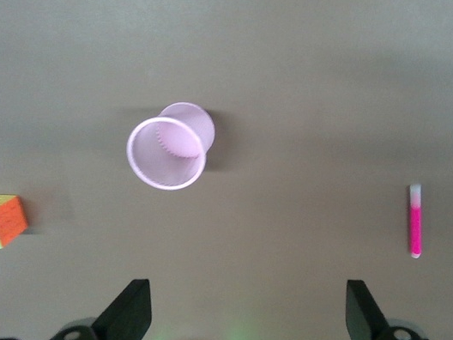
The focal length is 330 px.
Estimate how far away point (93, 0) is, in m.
0.41
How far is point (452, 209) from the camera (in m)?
0.53
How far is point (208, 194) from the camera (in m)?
0.52
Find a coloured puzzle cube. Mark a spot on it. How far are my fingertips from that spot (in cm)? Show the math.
Where the fingertips would meet: pixel (248, 300), depth ≈ 16.4 cm
Coloured puzzle cube: pixel (9, 221), depth ≈ 50.4 cm
Ahead = object depth − fingertip depth = 50.4 − 16.4 = 34.0 cm
Right of the fingertips ≈ -38.8 cm
Down from the fingertips ≈ 0.9 cm
Straight-line distance = √(ahead² + right² + down²) = √(34.0² + (-38.8)² + 0.9²) = 51.6 cm
